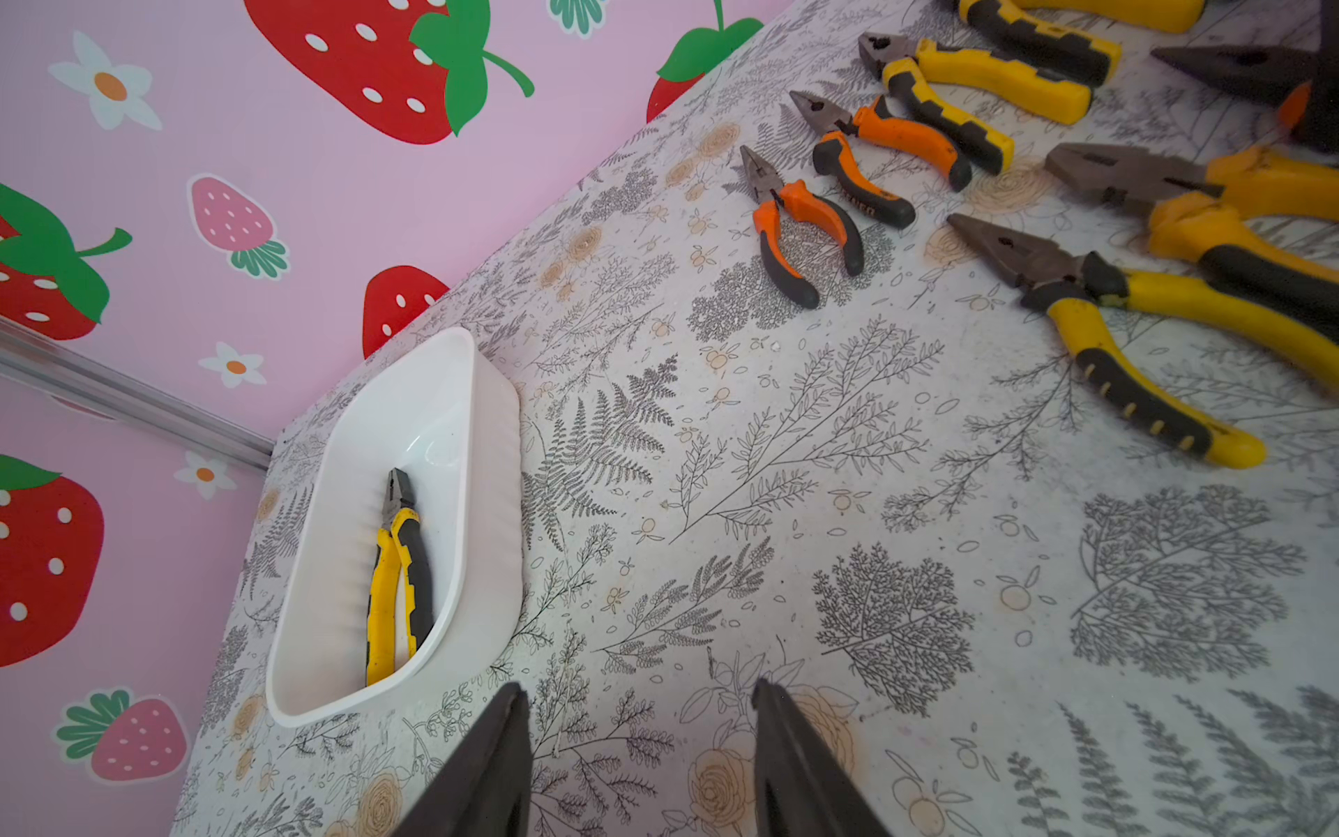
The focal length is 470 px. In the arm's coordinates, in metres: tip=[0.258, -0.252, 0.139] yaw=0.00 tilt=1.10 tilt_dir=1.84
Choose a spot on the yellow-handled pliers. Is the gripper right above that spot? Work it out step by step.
Yellow-handled pliers: pixel (1197, 201)
Spot straight below the gripper: (800, 723)
Gap right in the picture: about 0.191 m
Gap up in the picture: about 0.166 m
Picture right, in the arm's axes = (cos(yaw), sin(yaw)) = (cos(0.00), sin(0.00)) = (1.000, 0.000)
Picture up, in the arm's axes = (-sin(yaw), cos(yaw)) = (0.000, 1.000)
Move = gap right * picture right + gap up * picture up = 0.191 * (1.000, 0.000) + 0.166 * (0.000, 1.000) = (0.191, 0.166) m
Goal = tip + move = (0.258, -0.252) + (0.191, 0.166) = (0.449, -0.086) m
Distance to move = sqrt(0.191^2 + 0.166^2) = 0.253 m
Lined up (within 0.02 m)? 0.253 >= 0.02, so no
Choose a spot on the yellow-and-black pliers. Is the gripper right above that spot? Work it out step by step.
Yellow-and-black pliers: pixel (402, 556)
Spot straight below the gripper: (800, 723)
Gap right in the picture: about -0.263 m
Gap up in the picture: about 0.103 m
Picture right, in the arm's axes = (cos(yaw), sin(yaw)) = (cos(0.00), sin(0.00)) = (1.000, 0.000)
Picture up, in the arm's axes = (-sin(yaw), cos(yaw)) = (0.000, 1.000)
Move = gap right * picture right + gap up * picture up = -0.263 * (1.000, 0.000) + 0.103 * (0.000, 1.000) = (-0.263, 0.103) m
Goal = tip + move = (0.258, -0.252) + (-0.263, 0.103) = (-0.005, -0.149) m
Distance to move = sqrt((-0.263)^2 + 0.103^2) = 0.282 m
Lined up (within 0.02 m)? 0.282 >= 0.02, so no
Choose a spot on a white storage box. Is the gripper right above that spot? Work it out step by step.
White storage box: pixel (434, 416)
Spot straight below the gripper: (800, 723)
Gap right in the picture: about -0.277 m
Gap up in the picture: about 0.223 m
Picture right, in the arm's axes = (cos(yaw), sin(yaw)) = (cos(0.00), sin(0.00)) = (1.000, 0.000)
Picture up, in the arm's axes = (-sin(yaw), cos(yaw)) = (0.000, 1.000)
Move = gap right * picture right + gap up * picture up = -0.277 * (1.000, 0.000) + 0.223 * (0.000, 1.000) = (-0.277, 0.223) m
Goal = tip + move = (0.258, -0.252) + (-0.277, 0.223) = (-0.019, -0.029) m
Distance to move = sqrt((-0.277)^2 + 0.223^2) = 0.356 m
Lined up (within 0.02 m)? 0.356 >= 0.02, so no
